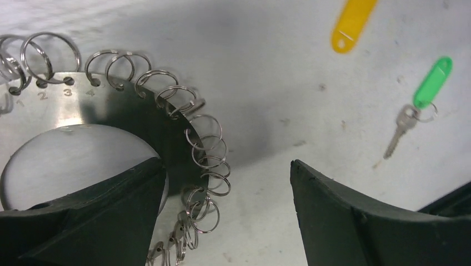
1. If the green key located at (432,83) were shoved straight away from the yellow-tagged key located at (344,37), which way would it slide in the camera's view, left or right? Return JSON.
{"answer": "right"}
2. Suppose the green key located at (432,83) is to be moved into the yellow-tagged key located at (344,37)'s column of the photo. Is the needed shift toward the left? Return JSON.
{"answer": "yes"}
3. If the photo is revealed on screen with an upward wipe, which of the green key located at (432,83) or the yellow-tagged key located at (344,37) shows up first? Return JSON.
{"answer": "the green key"}
